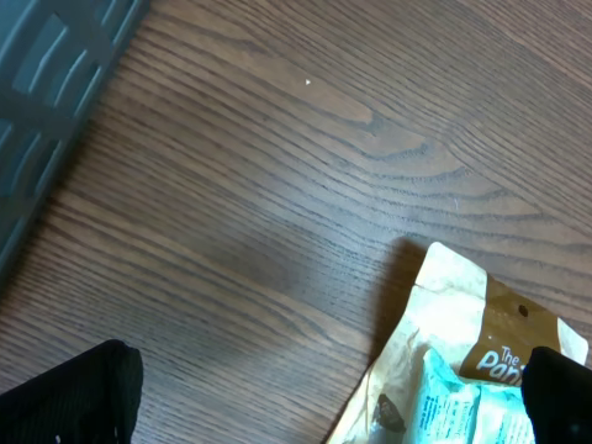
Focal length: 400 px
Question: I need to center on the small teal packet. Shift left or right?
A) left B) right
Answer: B

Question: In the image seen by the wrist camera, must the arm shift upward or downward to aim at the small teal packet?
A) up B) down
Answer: B

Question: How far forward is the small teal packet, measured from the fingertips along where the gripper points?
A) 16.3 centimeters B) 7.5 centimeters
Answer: B

